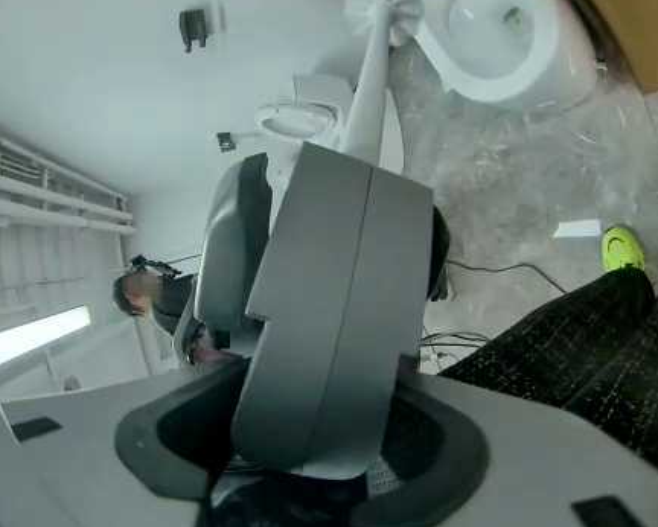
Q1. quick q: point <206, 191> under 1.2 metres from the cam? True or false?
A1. False.

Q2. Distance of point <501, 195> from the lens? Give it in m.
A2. About 0.82 metres.

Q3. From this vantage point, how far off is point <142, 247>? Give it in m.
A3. About 2.65 metres.

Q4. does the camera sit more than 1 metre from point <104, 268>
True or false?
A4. True.

